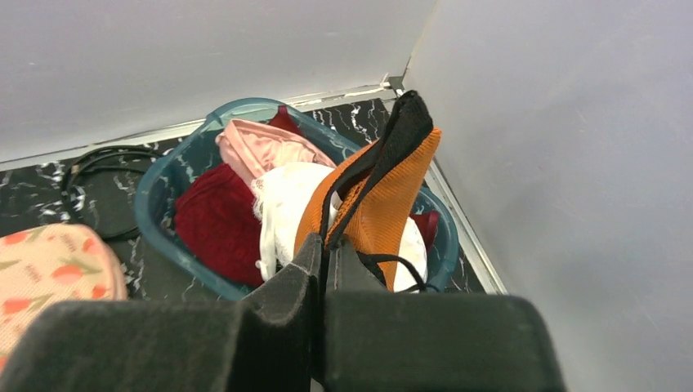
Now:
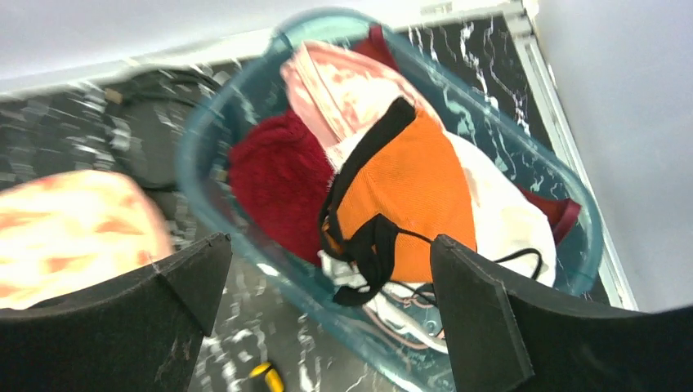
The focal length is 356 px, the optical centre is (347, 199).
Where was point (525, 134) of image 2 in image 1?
hidden
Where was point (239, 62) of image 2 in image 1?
[181, 139]
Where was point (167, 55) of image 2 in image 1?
[124, 138]
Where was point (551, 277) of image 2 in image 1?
[423, 263]
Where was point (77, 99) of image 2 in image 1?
[47, 175]
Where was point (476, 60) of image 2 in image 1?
[365, 130]
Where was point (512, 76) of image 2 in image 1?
hidden
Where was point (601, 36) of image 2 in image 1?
[442, 107]
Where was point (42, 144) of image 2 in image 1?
[9, 212]
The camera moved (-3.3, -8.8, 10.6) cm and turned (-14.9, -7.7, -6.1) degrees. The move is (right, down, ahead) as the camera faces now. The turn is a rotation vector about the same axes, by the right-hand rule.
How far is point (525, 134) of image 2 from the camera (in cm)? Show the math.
Same point in image 1: hidden, so can't triangulate
Depth by eye ≈ 34.0 cm
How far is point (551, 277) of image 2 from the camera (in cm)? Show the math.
Same point in image 1: (423, 263)
Lens distortion: small
Without the rotation = (423, 263) rotated by (14.9, 7.7, 6.1) degrees = (471, 181)
Shift in y = 181 - 277 = -96 px
Pixels from centre = 181 - 199 = -18 px
Depth = (focal length · move down - pixels from centre · move ahead) / shift = (356 · (-8.8) - (-18) · 10.6) / (-96) = (-3132.8 - (-190.8)) / (-96) = -2942 / (-96) = 30.6 cm
